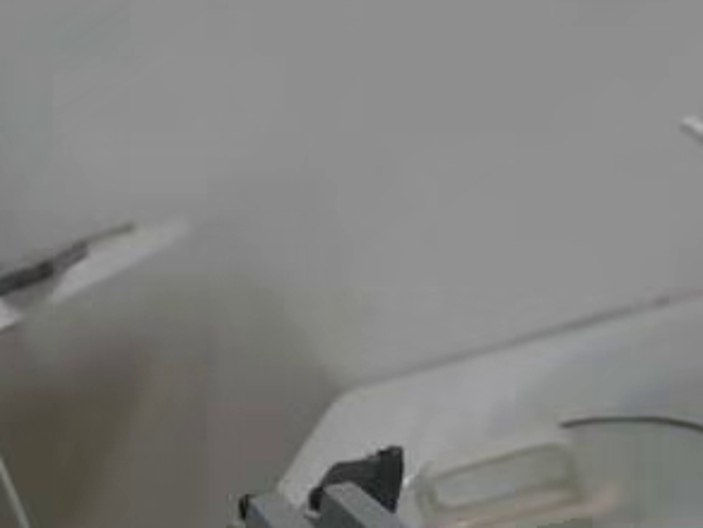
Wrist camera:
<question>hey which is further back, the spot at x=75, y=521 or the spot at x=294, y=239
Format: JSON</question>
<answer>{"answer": "spot at x=75, y=521"}</answer>
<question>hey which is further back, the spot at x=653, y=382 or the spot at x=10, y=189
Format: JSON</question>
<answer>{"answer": "spot at x=10, y=189"}</answer>
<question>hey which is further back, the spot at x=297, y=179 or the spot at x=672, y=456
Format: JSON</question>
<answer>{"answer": "spot at x=297, y=179"}</answer>
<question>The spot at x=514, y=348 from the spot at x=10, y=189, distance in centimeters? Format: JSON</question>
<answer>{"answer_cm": 52.9}</answer>
